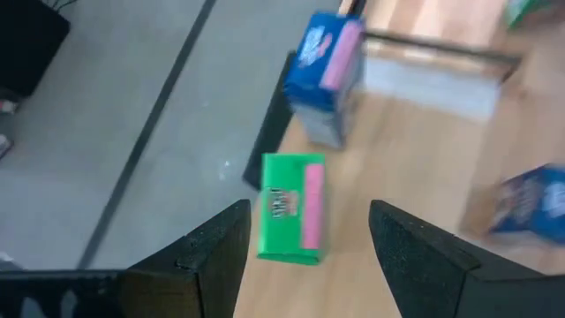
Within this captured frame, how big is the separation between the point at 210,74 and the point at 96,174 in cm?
86.8

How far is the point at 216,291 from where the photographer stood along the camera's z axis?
0.07 metres

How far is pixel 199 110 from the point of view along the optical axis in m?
1.57

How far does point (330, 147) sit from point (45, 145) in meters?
2.14

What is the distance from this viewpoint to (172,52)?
1728mm

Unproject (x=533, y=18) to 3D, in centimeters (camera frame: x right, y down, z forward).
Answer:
(37.5, -21.7, 42.8)

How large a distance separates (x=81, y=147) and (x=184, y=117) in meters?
0.70

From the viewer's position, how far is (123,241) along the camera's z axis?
147.0 cm

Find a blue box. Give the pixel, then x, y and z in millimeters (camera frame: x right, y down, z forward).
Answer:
[326, 75], at (29, -61, 202)

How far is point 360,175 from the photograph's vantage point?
11.87 inches

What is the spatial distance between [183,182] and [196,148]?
7.39 inches

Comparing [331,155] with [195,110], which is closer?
[331,155]

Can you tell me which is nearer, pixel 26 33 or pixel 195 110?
pixel 195 110

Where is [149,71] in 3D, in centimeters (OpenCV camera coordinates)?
(-82.5, -55.2, 173.3)

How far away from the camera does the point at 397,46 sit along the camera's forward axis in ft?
1.03

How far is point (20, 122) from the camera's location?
6.191 ft

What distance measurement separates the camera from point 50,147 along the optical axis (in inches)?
69.62

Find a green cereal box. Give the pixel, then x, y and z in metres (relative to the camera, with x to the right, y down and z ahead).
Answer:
(291,209), at (0.004, 0.031, 0.187)
